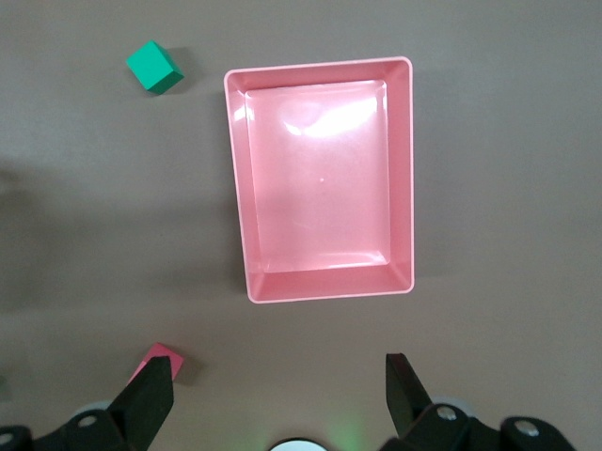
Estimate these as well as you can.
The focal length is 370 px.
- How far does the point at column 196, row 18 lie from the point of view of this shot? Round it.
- 53 centimetres
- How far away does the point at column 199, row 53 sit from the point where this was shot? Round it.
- 55 centimetres
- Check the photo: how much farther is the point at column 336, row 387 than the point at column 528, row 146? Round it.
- 10 centimetres
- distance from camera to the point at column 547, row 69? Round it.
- 55 centimetres
